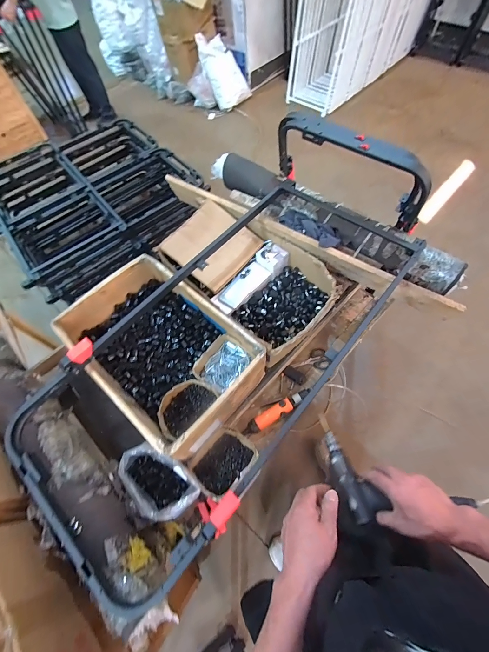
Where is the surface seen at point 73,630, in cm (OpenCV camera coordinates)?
(-32.4, 57.8, 52.1)

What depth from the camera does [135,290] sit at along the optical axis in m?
0.924

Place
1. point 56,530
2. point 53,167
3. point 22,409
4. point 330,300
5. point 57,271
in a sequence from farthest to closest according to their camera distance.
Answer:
point 53,167 → point 57,271 → point 330,300 → point 22,409 → point 56,530

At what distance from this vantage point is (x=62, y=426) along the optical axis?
0.653 m

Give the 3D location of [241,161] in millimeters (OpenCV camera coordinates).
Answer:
(-11, -615, 1025)

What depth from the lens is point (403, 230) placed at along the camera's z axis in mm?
847

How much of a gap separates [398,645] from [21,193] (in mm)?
2491

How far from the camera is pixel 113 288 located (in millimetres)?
868

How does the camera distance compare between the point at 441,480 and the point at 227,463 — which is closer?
the point at 227,463

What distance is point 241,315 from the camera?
88.3 cm

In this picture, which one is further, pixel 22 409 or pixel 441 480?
pixel 441 480

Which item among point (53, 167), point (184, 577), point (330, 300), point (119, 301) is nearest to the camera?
point (330, 300)

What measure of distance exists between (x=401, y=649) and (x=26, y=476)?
661 millimetres

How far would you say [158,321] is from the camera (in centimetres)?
89.7

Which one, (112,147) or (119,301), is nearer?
(119,301)

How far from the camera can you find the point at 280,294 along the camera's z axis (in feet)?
3.116

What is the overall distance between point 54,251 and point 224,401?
1.833m

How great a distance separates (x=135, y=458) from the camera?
68.2 centimetres

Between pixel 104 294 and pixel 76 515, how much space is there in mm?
578

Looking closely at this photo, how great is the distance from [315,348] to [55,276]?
4.111 ft

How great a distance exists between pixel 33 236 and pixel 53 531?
5.744 feet

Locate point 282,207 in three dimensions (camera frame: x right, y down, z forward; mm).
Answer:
(133, -413, 955)

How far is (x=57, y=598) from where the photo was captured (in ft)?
1.776
